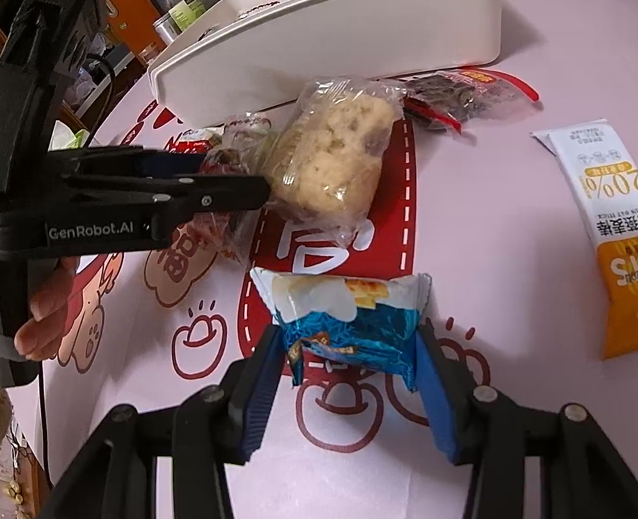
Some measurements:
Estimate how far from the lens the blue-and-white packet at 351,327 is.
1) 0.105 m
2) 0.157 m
1
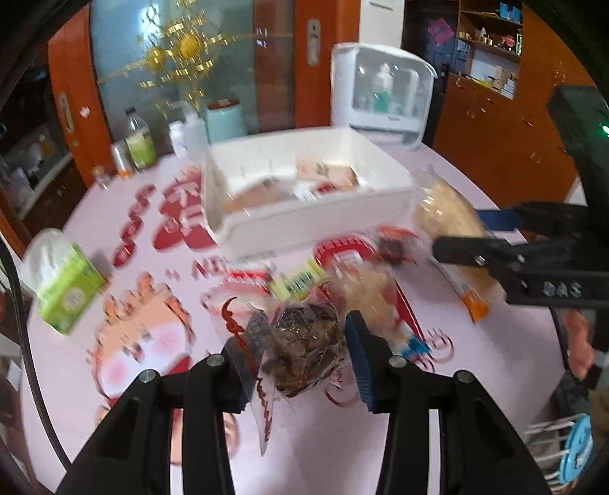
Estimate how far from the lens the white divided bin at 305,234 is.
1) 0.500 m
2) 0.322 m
2
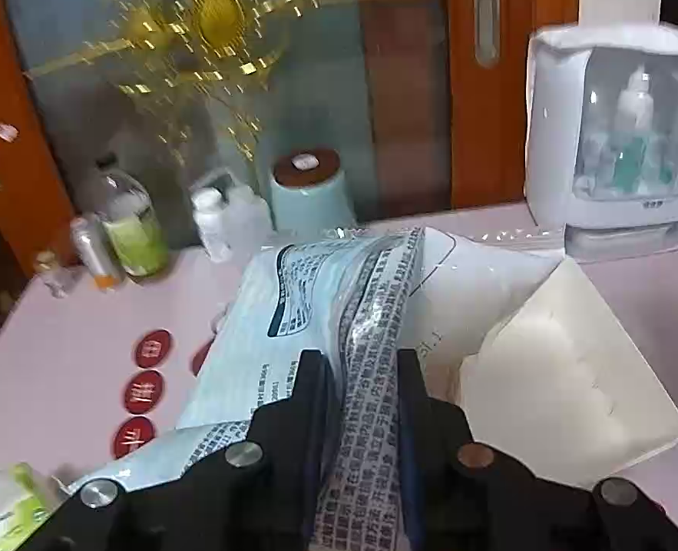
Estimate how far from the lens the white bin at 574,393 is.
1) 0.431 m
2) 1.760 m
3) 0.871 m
1
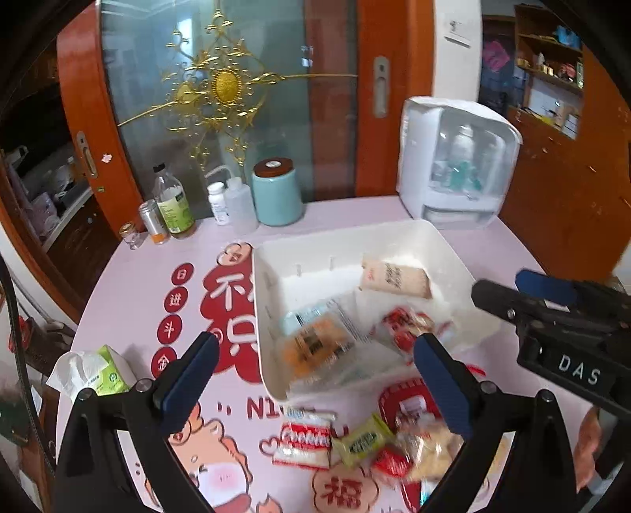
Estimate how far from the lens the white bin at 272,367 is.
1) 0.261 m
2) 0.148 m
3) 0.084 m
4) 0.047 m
1
